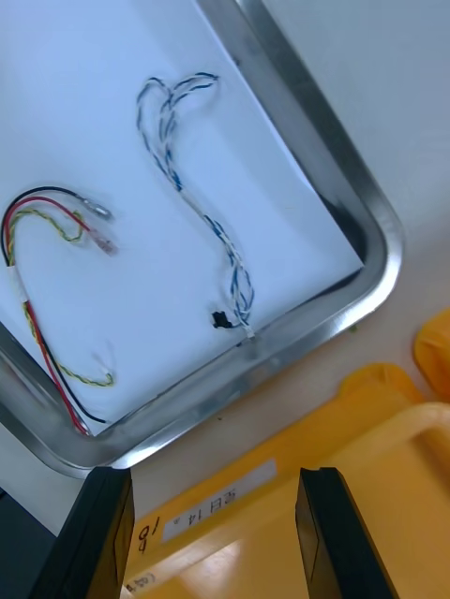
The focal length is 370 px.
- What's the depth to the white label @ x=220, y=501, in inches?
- 8.9 inches
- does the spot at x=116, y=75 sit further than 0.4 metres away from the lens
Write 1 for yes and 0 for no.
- 0
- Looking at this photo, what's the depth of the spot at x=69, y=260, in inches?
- 9.0 inches
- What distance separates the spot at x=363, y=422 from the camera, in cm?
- 20.8 centimetres
